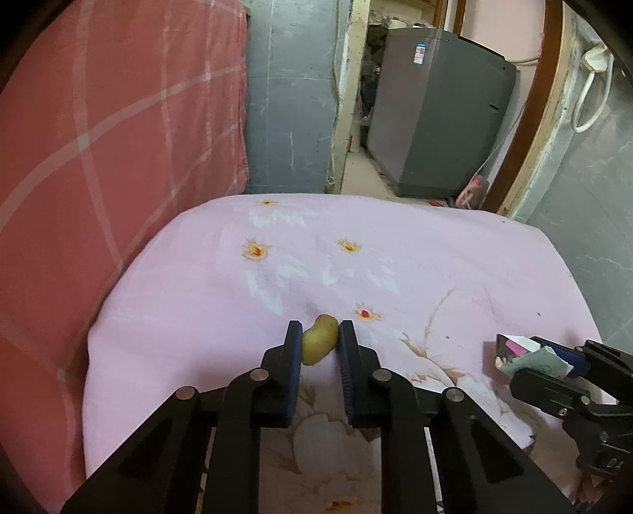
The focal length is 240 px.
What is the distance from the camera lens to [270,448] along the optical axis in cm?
7.8

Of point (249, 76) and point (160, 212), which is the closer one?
point (160, 212)

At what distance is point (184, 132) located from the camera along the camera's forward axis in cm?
19.9

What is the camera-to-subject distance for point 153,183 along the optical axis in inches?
6.70

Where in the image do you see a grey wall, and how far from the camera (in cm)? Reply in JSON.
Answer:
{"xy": [292, 99], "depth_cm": 44.2}

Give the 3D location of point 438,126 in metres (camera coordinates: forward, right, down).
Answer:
(0.808, 0.507, -0.593)

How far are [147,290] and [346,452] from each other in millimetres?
142

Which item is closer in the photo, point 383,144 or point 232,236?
point 232,236

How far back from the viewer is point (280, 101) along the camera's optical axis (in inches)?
17.47

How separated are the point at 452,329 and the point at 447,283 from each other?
36 millimetres

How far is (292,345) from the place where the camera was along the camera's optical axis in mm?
96

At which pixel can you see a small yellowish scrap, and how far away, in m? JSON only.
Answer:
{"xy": [319, 339], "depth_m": 0.109}

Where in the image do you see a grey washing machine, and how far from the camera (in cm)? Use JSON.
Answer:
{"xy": [439, 118], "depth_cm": 77.7}

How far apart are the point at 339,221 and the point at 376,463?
6.18 inches

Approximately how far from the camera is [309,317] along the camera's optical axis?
0.402 feet

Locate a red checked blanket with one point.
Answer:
(118, 138)

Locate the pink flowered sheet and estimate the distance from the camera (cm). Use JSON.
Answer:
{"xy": [415, 260], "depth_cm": 16.3}

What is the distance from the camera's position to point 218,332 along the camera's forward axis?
0.110 m

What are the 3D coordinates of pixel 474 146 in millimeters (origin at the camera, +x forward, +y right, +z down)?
(872, 743, -569)

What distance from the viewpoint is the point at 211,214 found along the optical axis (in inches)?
6.83

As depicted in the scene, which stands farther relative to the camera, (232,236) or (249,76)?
(249,76)

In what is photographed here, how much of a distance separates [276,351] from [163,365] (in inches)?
2.31
